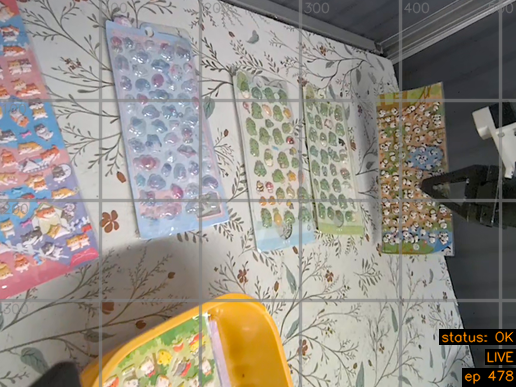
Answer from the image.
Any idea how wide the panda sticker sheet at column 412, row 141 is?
Close to 9cm.
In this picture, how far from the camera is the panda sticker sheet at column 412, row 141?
Looks like 56cm.
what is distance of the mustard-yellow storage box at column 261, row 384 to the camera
Depth: 33cm.
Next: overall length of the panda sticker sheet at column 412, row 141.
21cm, roughly.
